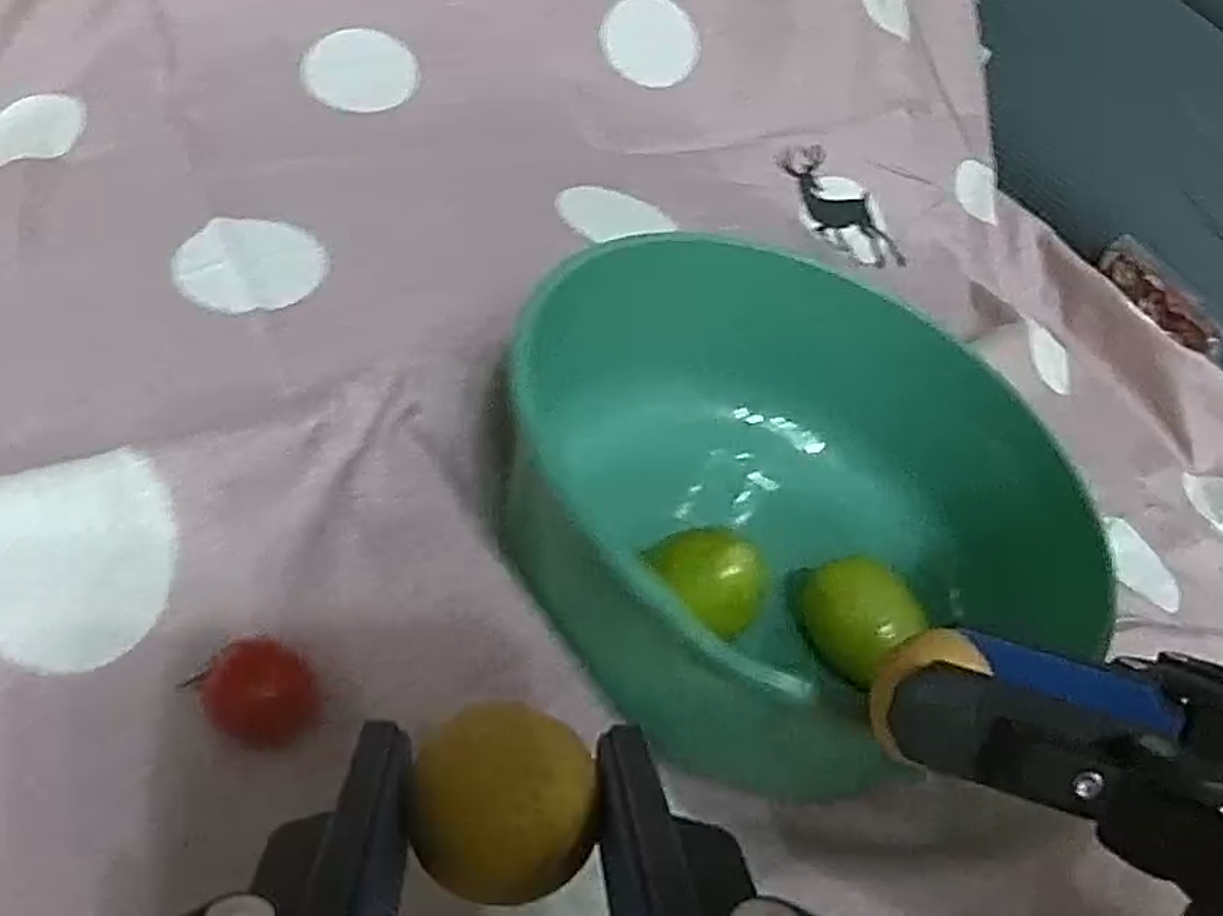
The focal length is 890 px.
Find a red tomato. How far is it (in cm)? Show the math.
Location: (258, 691)
Endpoints: (215, 656), (305, 729)
Apparent size = √((305 - 215)² + (729 - 656)²) = 116 px
Real size ≈ 3.0 cm
Depth = focal length · real size / apparent size = 890 · 3.0 / 116 = 23.0 cm
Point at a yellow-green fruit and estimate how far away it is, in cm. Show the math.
Location: (506, 782)
Endpoints: (504, 702), (504, 905)
Apparent size = 905 - 702 = 203 px
Real size ≈ 2.6 cm
Depth = focal length · real size / apparent size = 890 · 2.6 / 203 = 11.4 cm
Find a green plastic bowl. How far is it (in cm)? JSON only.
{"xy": [730, 383], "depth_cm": 34.2}
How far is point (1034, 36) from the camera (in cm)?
62.5
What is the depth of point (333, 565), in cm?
25.3
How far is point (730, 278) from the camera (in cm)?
31.7
